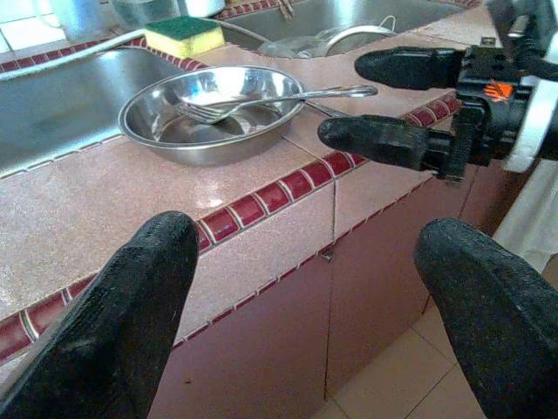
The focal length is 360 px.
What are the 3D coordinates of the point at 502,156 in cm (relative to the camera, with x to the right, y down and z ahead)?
(12.2, -2.8, 19.6)

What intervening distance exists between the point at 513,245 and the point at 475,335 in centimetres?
86.8

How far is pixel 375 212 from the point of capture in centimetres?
31.1

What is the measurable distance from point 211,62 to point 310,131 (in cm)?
21.7

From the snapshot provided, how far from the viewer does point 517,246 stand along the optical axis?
791 mm

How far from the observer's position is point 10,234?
0.217 metres

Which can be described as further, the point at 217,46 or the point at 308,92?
the point at 217,46

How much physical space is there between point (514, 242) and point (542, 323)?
874 millimetres

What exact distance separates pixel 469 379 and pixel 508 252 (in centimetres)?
2.9

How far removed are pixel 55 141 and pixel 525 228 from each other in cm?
93.0

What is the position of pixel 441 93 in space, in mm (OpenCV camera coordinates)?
(143, -102, 319)

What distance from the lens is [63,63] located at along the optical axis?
501 mm

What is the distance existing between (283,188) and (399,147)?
8.1 cm

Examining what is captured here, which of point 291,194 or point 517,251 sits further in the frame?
point 517,251

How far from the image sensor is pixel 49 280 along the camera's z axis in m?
0.187

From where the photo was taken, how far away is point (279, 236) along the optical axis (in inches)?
9.44

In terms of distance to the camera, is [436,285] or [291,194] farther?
[291,194]

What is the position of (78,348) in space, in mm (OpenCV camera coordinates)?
(-32, 22, 54)

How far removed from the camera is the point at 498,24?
173 mm

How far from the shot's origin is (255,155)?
0.265 metres

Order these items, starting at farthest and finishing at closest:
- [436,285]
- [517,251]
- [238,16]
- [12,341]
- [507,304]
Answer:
[517,251], [238,16], [12,341], [436,285], [507,304]

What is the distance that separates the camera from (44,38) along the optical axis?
555mm

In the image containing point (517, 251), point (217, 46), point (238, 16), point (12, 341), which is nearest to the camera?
point (12, 341)
